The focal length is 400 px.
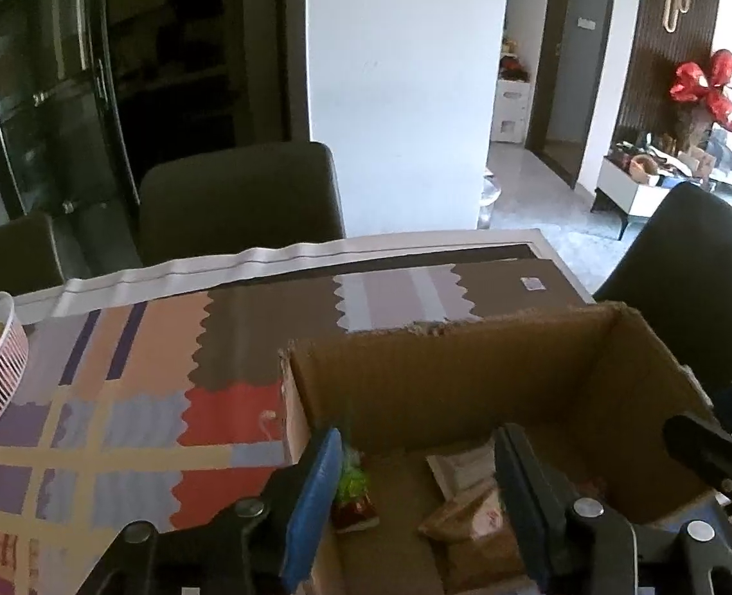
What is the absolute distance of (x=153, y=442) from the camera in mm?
331

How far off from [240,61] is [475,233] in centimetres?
116.9

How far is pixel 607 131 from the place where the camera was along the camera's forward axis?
1.973m

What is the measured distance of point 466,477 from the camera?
0.876 ft

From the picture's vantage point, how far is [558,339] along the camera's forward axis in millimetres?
241

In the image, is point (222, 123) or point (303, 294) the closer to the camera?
point (303, 294)

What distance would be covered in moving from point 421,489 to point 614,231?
2411 millimetres

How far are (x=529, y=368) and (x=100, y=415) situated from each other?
0.433 metres

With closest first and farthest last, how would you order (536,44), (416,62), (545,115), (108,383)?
(108,383) < (416,62) < (536,44) < (545,115)

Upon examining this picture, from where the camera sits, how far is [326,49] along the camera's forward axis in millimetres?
1019

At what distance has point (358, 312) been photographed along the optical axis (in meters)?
0.464

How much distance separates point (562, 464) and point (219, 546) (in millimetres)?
312

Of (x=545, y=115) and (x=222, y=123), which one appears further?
(x=545, y=115)

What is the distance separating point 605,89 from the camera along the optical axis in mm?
1901

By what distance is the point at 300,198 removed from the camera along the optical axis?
25.91 inches

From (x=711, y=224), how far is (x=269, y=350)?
0.748 metres

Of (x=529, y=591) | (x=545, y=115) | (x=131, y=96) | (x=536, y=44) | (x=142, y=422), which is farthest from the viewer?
(x=545, y=115)

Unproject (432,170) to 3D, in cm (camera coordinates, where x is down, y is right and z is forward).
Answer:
(-44.6, 22.3, 131.7)

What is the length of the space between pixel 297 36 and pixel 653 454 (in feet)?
4.102

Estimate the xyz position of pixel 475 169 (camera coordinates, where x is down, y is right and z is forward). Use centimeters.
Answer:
(-46.5, 38.0, 132.4)

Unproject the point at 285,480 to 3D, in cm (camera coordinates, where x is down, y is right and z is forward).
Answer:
(4.4, -2.1, 8.8)

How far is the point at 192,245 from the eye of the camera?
2.145 ft
